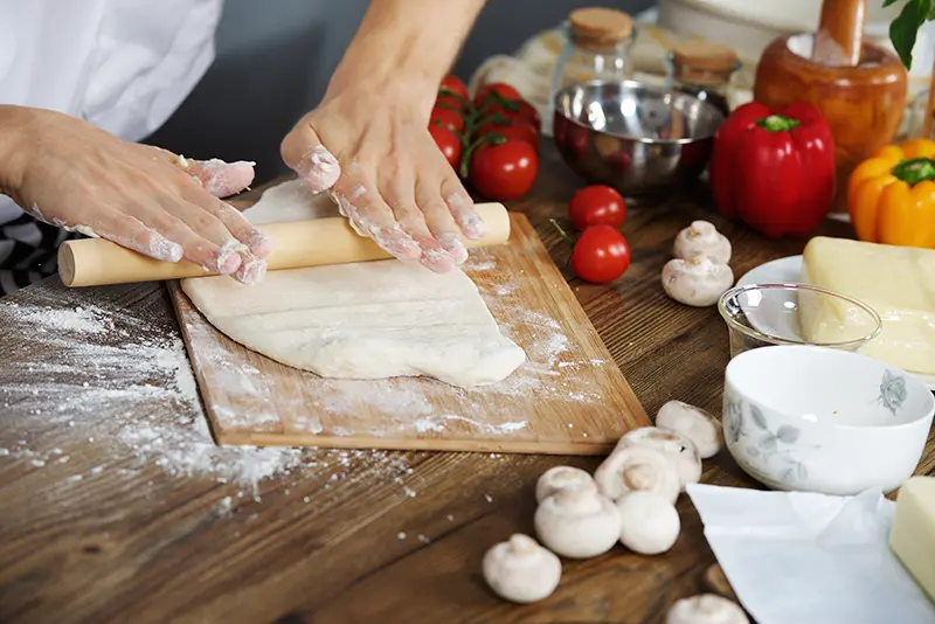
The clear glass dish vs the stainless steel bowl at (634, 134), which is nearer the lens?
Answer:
The clear glass dish
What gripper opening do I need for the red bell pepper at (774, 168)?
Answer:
Roughly 0.11 m
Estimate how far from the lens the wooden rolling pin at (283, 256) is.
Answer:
Roughly 1.26 m
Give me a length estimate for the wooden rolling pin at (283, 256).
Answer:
Roughly 0.35 m
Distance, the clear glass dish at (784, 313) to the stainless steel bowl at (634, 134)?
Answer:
Roughly 0.36 m
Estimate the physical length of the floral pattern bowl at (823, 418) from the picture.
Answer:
Roughly 0.13 m
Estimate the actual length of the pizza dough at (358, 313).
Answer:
Roughly 0.26 m
